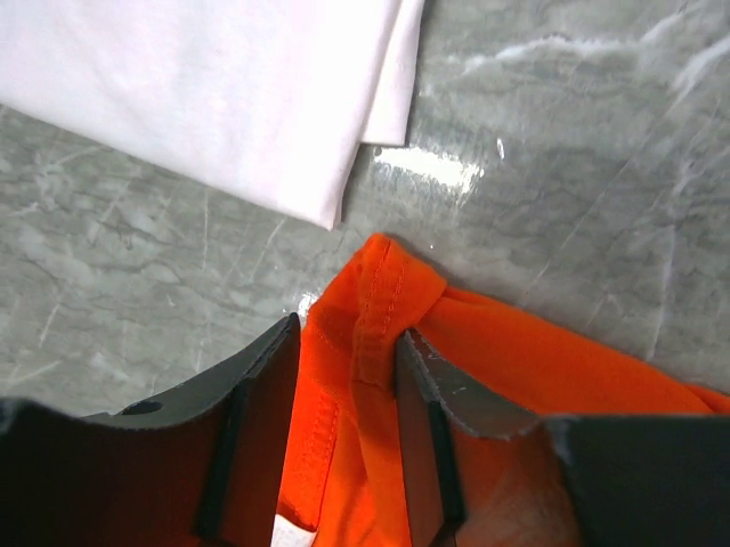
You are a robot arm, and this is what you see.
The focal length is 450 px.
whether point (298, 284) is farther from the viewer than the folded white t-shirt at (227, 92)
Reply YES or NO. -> YES
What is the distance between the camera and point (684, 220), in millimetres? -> 138 millimetres
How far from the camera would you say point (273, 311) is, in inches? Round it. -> 7 inches
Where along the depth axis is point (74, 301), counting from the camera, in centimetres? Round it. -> 22 centimetres
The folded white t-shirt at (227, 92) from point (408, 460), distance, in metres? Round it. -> 0.13 metres
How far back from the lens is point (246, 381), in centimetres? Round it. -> 9 centimetres
